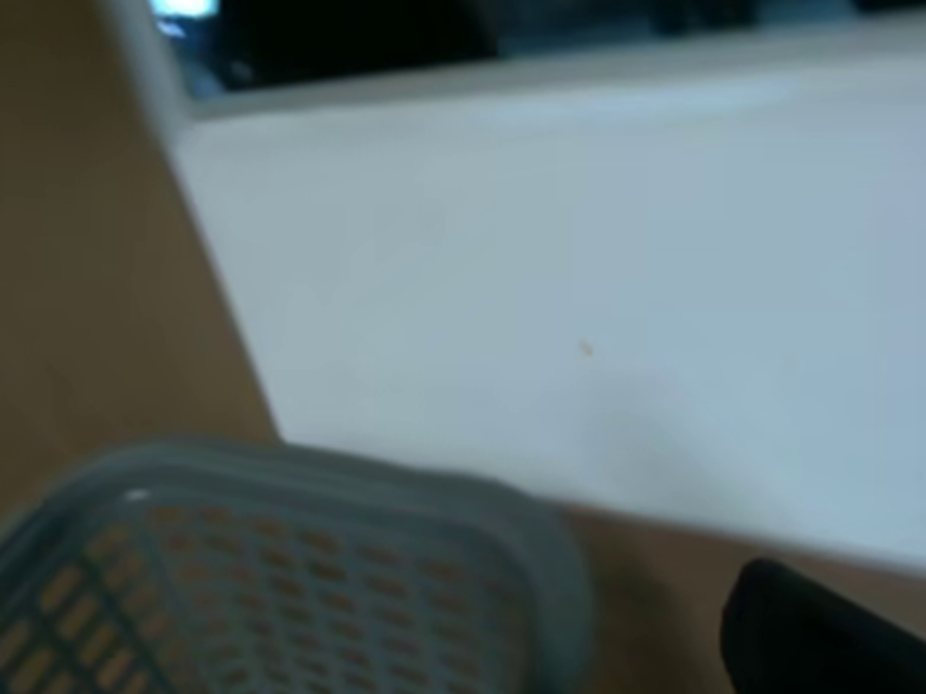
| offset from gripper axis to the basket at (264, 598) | left 5.1 cm, then down 27.0 cm |
